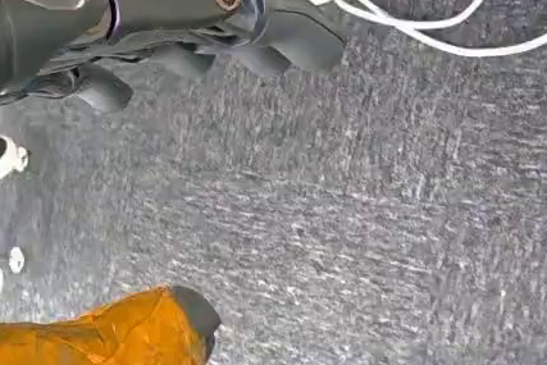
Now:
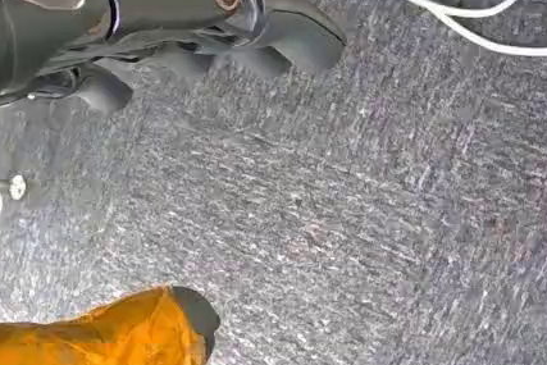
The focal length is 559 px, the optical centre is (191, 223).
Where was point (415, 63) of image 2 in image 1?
[392, 79]
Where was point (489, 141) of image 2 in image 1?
[478, 142]
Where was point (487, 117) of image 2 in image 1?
[471, 119]
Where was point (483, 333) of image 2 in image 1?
[509, 334]
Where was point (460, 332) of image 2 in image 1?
[485, 336]
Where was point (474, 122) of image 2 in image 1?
[460, 126]
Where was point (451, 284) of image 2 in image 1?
[467, 289]
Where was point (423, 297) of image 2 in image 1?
[441, 307]
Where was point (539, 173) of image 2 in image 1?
[534, 166]
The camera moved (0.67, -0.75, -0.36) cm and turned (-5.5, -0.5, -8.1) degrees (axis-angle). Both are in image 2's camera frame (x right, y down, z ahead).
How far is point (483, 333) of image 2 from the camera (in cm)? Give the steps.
Match in image 1: (509, 334)
Lens distortion: small
Without the rotation = (509, 334) rotated by (5.5, 0.5, 8.1) degrees = (495, 323)
Disparity in x = 495 − 483 = 12 px
Pixels from centre = 495 − 191 = 304 px
Depth = (focal length × move right − pixels from centre × move ahead) / disparity = (559 × 0.67 − 304 × (-0.36)) / 12 = (374.53 − (-109.44)) / 12 = 483.97 / 12 = 40.3 cm
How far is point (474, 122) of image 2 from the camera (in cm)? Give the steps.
Match in image 1: (460, 126)
Lens distortion: small
Without the rotation = (460, 126) rotated by (5.5, 0.5, 8.1) degrees = (486, 110)
Disparity in x = 486 − 474 = 12 px
Pixels from centre = 486 − 191 = 295 px
Depth = (focal length × move right − pixels from centre × move ahead) / disparity = (559 × 0.67 − 295 × (-0.36)) / 12 = (374.53 − (-106.2)) / 12 = 480.73 / 12 = 40.1 cm
